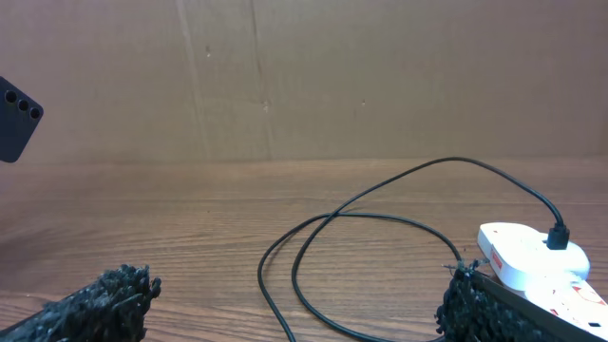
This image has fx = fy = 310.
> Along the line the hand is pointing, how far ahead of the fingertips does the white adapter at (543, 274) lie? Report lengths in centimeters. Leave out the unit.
13.2
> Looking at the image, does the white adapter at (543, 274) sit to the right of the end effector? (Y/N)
Y.
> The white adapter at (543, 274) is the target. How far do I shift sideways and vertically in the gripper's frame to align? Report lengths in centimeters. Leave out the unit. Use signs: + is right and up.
(20.9, -12.1)
